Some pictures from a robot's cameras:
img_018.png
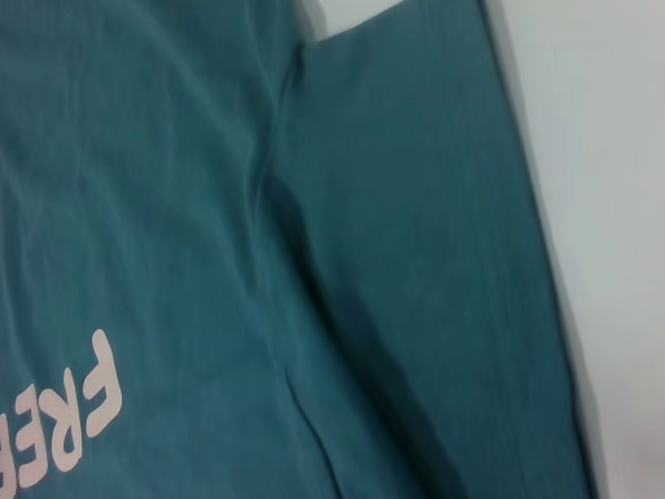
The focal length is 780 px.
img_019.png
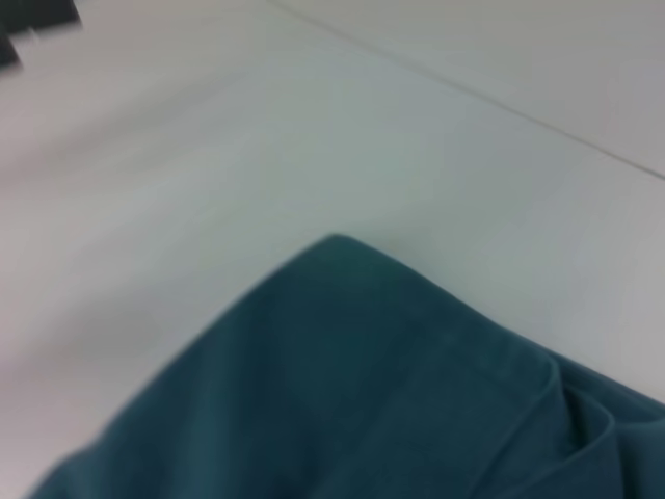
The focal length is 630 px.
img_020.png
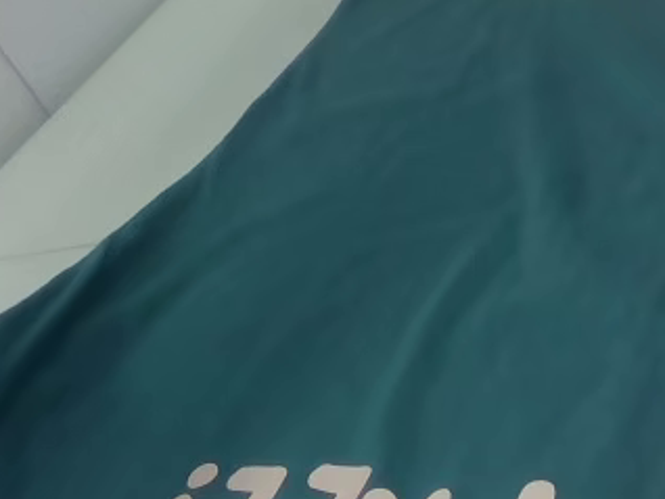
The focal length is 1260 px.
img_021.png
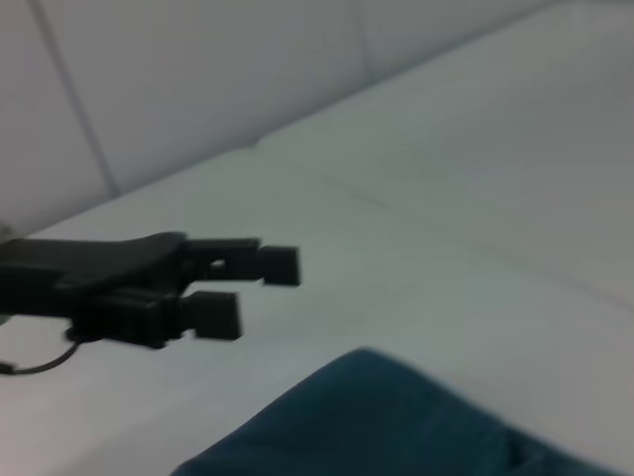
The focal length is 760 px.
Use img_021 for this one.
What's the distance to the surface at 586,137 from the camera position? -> roughly 76.0 cm
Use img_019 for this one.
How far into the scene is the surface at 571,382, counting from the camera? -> roughly 26.6 cm
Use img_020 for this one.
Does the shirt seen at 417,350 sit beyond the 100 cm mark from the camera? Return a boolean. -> false
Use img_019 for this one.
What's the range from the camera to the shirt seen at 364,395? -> roughly 26.6 cm
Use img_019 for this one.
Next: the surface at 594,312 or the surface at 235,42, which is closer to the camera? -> the surface at 594,312
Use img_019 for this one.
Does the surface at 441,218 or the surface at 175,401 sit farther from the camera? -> the surface at 441,218
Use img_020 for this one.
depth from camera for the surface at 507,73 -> roughly 63.3 cm
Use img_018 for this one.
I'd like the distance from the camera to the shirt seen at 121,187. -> roughly 40.0 cm
